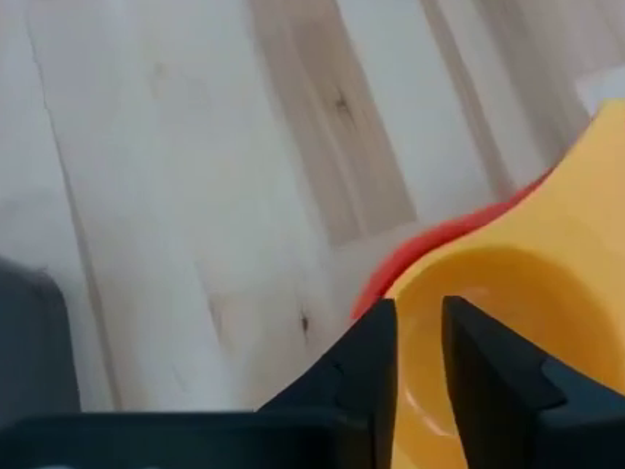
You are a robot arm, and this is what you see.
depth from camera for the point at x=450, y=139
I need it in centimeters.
Roughly 19.6 cm from the viewpoint.
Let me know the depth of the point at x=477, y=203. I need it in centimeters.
I'd estimate 18.7 cm.
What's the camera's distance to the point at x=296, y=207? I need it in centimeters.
Somewhere near 19.3 cm.
